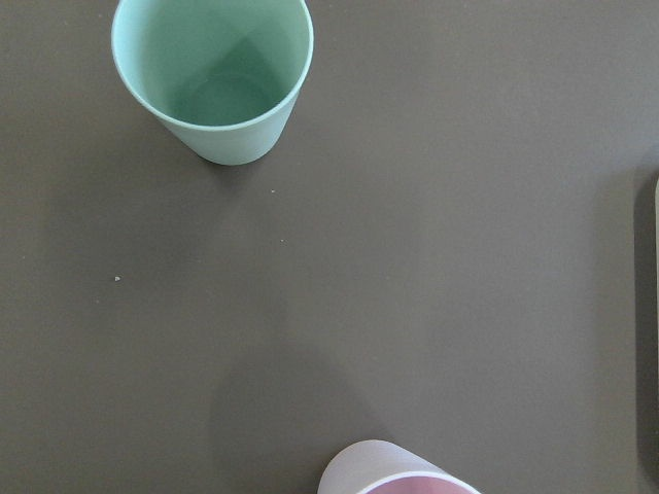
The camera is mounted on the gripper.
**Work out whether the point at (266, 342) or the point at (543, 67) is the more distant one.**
The point at (543, 67).

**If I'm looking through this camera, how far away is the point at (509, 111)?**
28.7 cm.

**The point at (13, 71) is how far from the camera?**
25.5 cm.

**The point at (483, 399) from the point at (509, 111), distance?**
16.9 cm.

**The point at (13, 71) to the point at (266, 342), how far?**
19.8 cm.

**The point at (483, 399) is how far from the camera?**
26.4 cm.

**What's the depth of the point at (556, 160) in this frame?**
28.7 cm.

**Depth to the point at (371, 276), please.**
26.5 cm.

